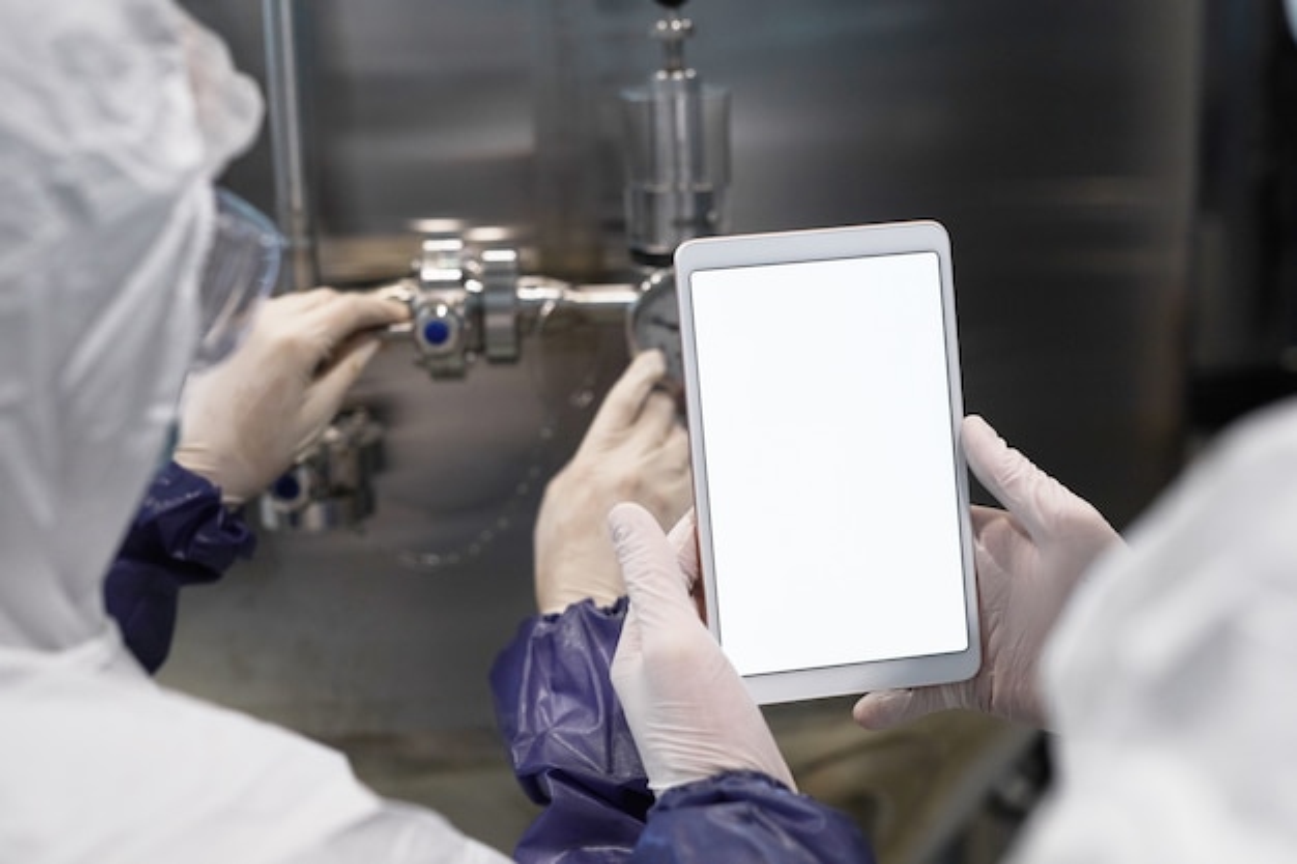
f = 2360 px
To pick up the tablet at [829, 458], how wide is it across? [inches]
4.7in
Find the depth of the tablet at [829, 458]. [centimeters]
107.1cm
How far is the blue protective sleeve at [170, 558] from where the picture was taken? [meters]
1.223m
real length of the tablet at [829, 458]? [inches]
8.2in
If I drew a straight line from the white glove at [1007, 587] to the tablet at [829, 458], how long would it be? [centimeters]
11.0cm
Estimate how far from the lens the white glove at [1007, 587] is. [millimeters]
1103mm
